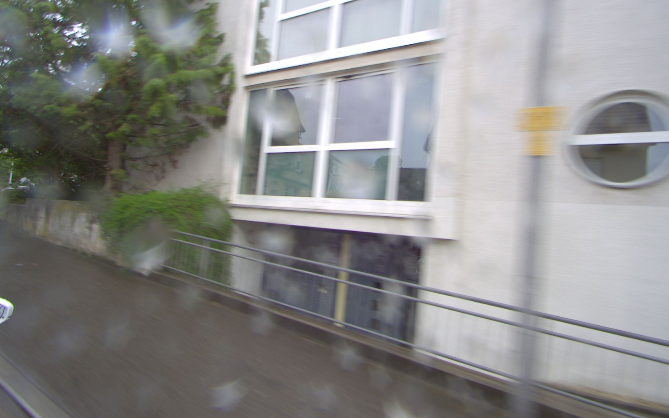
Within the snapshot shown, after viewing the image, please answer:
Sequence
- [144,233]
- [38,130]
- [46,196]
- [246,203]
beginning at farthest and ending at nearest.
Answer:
1. [46,196]
2. [38,130]
3. [246,203]
4. [144,233]

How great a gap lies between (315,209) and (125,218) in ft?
11.0

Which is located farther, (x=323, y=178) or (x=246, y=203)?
(x=246, y=203)

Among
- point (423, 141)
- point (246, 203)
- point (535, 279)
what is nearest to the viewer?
point (535, 279)

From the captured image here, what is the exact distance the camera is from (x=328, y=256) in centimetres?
902

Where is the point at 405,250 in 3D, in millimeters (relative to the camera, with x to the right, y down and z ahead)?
(1341, 597, 6614)

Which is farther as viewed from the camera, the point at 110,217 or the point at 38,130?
the point at 38,130

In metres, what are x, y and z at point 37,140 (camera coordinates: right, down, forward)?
(-7.40, -1.86, 8.52)

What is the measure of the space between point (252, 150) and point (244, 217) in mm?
1450

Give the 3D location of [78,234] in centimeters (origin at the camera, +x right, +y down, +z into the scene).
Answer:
(-568, 33, 758)

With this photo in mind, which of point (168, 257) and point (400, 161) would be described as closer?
point (400, 161)

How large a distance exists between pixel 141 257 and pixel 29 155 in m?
7.51

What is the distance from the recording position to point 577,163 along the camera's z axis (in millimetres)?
4688

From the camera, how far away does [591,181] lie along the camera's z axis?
14.8 ft

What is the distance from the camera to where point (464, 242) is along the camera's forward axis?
17.1 feet

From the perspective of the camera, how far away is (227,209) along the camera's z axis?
742 centimetres

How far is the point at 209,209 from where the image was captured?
6693mm

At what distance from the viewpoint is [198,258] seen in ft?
21.2

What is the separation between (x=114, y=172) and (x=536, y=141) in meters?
7.49

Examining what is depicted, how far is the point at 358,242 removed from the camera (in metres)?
7.12

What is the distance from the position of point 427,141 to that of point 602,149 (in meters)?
2.82

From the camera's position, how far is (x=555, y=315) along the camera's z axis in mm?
4562

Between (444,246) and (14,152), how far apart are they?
484 inches
